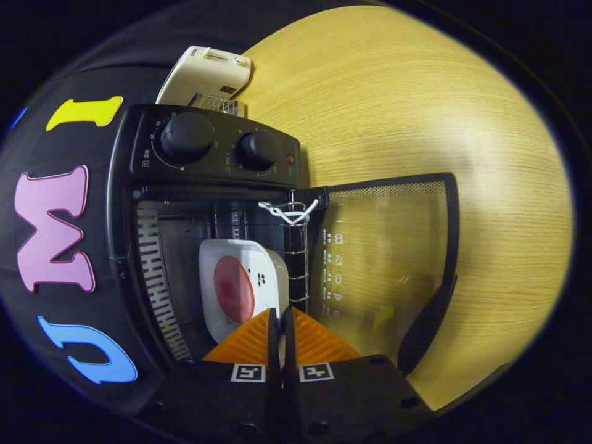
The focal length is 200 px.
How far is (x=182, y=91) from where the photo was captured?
25.2 cm

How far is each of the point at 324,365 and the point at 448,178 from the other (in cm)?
16.9

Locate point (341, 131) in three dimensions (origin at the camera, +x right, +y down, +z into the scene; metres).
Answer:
(0.050, -0.111, 0.192)

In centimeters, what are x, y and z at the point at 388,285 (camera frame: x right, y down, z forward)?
(9.0, 6.8, 17.1)

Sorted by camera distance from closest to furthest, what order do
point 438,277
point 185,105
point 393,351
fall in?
point 438,277 → point 393,351 → point 185,105

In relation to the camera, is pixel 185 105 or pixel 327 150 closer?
pixel 327 150

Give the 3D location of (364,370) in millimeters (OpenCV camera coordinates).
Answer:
(29, 67, 55)

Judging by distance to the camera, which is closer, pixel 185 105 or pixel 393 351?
pixel 393 351

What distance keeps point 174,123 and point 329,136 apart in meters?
0.16

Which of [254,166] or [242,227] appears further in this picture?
[242,227]

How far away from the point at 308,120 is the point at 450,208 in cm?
19.1

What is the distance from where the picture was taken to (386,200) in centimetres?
16.9

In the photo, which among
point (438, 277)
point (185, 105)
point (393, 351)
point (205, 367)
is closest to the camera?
point (205, 367)

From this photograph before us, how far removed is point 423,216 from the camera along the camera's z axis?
14.7cm

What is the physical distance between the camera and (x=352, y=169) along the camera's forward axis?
0.628 feet

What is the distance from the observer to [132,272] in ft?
0.29

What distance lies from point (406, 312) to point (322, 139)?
22.6 cm

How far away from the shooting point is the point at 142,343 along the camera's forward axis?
0.08 meters

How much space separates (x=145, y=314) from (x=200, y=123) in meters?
0.15

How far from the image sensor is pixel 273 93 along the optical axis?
9.89 inches

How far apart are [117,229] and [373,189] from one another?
201 mm

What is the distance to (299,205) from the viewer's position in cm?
17.9

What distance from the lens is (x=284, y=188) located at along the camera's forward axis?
0.18 metres
